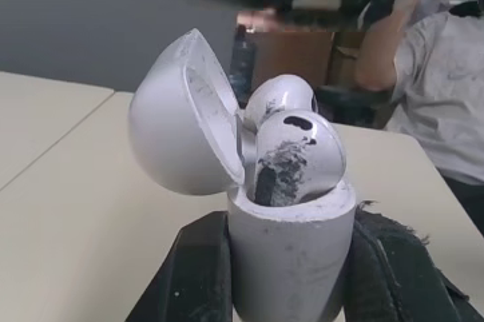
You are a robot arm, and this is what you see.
Operator: teleop here, will the white earbud at (300,148) fit between the pads at 0.03 meters open? Answer yes or no.
Robot: Yes.
